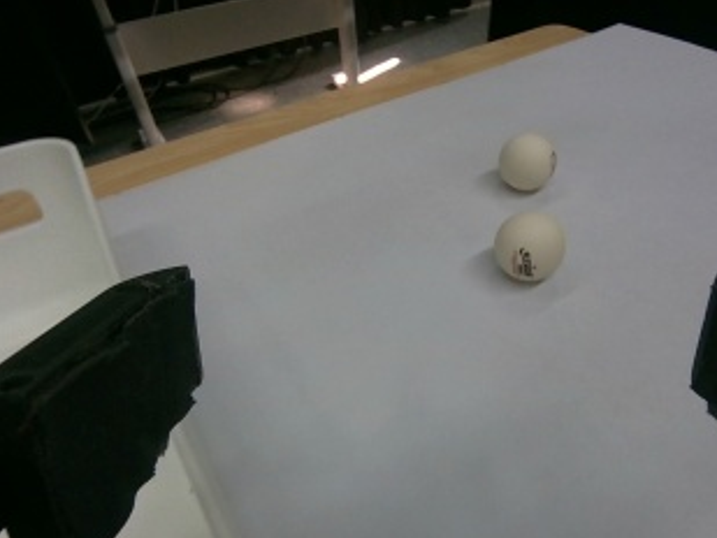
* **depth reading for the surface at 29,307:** 29.8cm
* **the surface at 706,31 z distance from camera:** 70.4cm
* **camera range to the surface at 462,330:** 27.0cm
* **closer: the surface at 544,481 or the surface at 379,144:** the surface at 544,481
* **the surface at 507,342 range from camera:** 26.1cm
